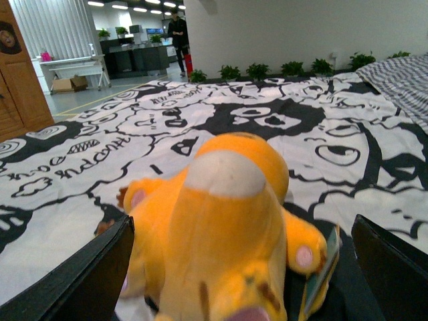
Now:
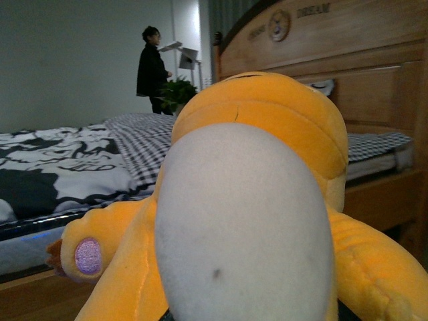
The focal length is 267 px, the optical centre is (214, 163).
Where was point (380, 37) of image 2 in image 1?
out of view
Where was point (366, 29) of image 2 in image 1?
out of view
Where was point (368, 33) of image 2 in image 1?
out of view
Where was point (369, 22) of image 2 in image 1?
out of view
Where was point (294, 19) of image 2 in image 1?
out of view
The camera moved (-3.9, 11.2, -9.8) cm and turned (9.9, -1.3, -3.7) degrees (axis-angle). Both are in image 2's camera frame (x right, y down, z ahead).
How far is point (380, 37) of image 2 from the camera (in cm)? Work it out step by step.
Match in image 1: out of view, so can't triangulate
Depth by eye ≈ 87.4 cm
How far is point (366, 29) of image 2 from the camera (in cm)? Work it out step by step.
Match in image 1: out of view, so can't triangulate
Depth by eye ≈ 89.7 cm
